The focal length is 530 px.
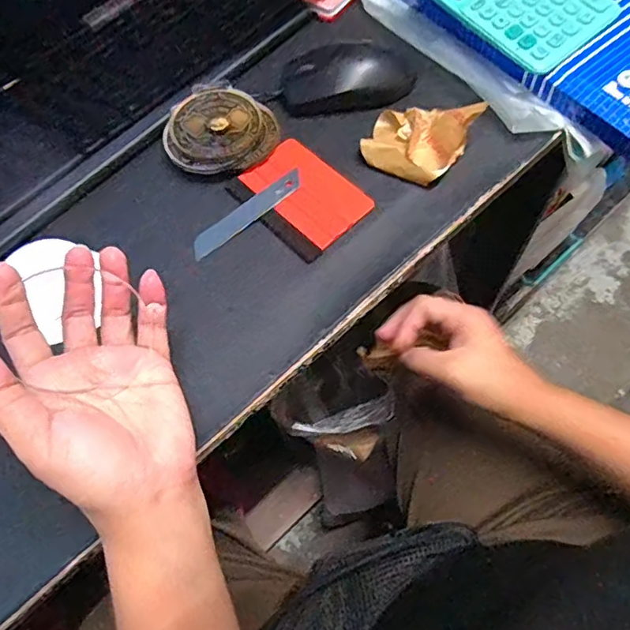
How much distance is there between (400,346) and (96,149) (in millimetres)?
295

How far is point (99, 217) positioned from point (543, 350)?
0.920 meters

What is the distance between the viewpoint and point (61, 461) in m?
0.249

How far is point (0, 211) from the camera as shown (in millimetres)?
419

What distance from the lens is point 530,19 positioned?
0.436 meters

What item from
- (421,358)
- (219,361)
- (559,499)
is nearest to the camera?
(219,361)

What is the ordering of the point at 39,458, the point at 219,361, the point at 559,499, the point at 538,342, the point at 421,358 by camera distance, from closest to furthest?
the point at 39,458 → the point at 219,361 → the point at 421,358 → the point at 559,499 → the point at 538,342

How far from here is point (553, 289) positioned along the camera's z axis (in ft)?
3.638

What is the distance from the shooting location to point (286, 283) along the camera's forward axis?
15.44 inches

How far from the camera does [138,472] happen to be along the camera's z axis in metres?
0.262

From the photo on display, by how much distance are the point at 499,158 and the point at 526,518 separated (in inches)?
11.86

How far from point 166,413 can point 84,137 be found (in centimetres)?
27.4

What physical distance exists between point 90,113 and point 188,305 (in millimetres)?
195

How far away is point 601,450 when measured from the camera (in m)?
0.373

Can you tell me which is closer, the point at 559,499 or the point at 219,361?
the point at 219,361

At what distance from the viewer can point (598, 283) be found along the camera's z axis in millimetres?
1103

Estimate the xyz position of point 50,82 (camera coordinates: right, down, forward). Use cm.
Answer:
(-22.3, -19.6, 45.1)

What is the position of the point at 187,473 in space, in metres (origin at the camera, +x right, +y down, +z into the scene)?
(-0.067, 0.083, 0.282)

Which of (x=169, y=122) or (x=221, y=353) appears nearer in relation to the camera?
(x=221, y=353)

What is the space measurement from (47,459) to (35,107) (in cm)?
32.7

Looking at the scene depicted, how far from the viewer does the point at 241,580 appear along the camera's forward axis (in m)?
0.508

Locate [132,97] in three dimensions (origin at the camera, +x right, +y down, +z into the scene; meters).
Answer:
(-0.154, -0.184, 0.452)
